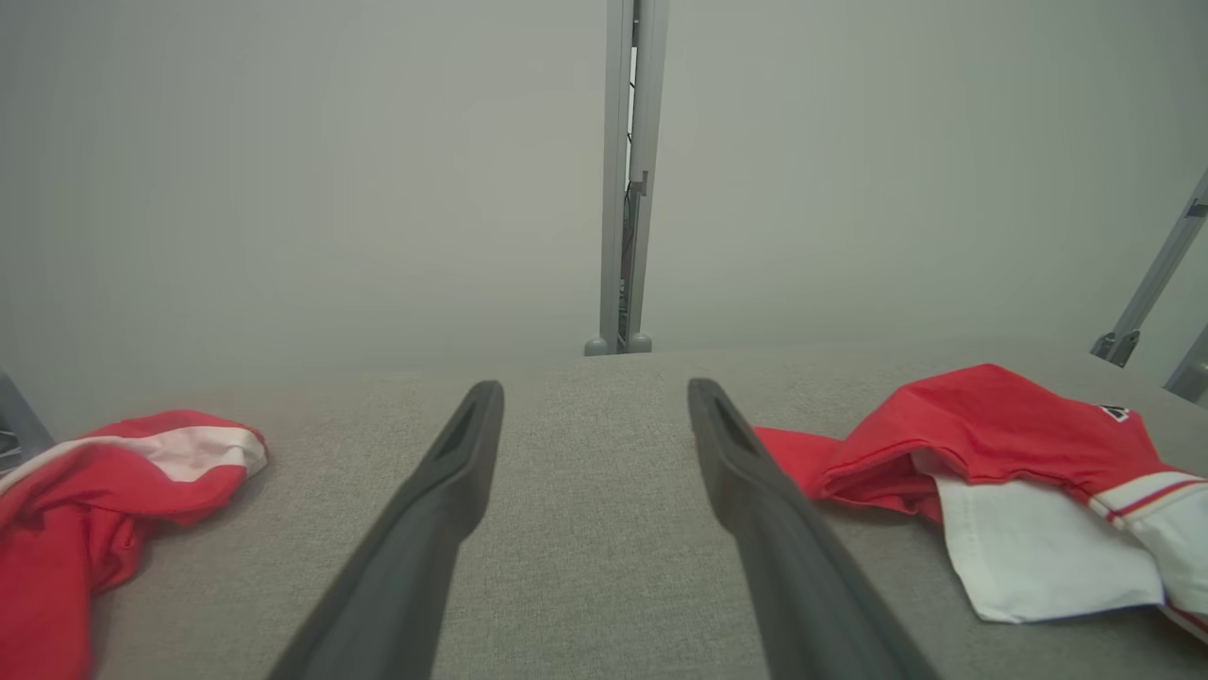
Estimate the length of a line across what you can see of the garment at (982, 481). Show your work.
Actual span ≈ 14.6 cm
Edge pixels: (978, 367), (988, 619)
Span in pixels = √((988 - 978)² + (619 - 367)²) = 252 px
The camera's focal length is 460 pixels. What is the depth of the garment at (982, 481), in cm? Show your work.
Distance from the camera = focal length × actual span / span in pixels = 460 × 14.6 / 252 = 26.7 cm
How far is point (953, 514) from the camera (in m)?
0.25
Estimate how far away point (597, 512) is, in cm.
28.4
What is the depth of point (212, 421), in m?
0.29
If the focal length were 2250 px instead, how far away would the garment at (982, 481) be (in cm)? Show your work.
Distance from the camera = focal length × actual span / span in pixels = 2250 × 14.6 / 252 = 130.4 cm
